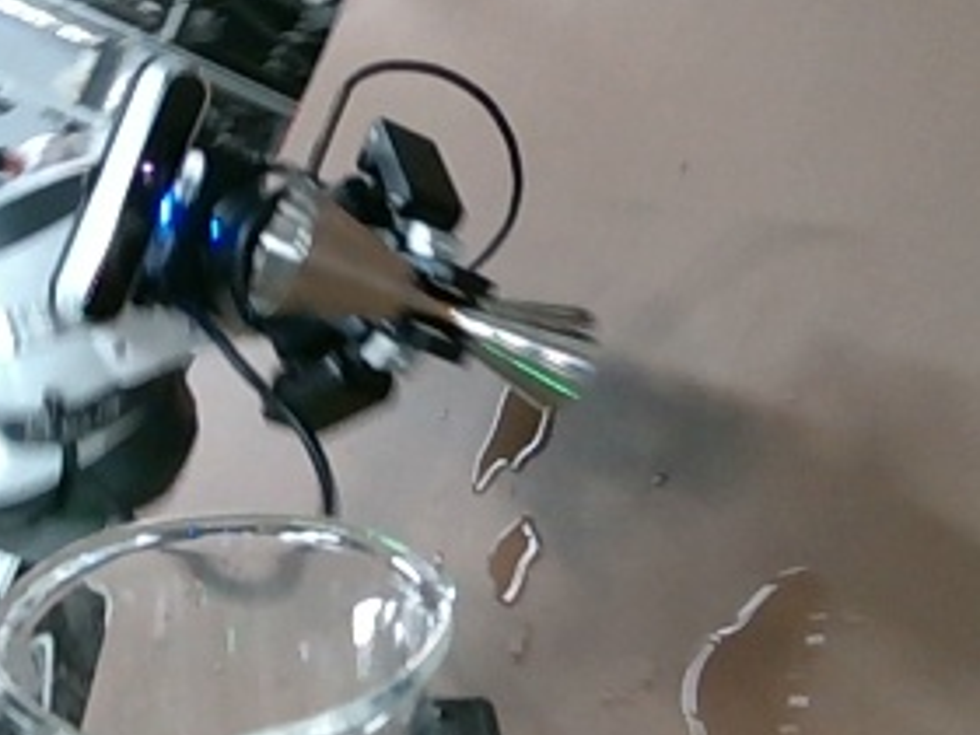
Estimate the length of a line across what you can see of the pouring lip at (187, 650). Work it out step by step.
True size ≈ 5.1 cm
Edges: (19, 720), (420, 554)
Size in pixels = sqrt((420 - 19)^2 + (720 - 554)^2) = 434 px
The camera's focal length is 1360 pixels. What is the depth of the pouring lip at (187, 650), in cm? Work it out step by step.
Distance from the camera = focal length * true size / size in pixels = 1360 * 5.1 / 434 = 16.0 cm
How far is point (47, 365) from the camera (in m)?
0.49
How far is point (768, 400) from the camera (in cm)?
54.2
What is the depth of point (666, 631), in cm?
54.6
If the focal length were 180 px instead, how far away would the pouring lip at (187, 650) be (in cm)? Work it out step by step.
Distance from the camera = focal length * true size / size in pixels = 180 * 5.1 / 434 = 2.1 cm
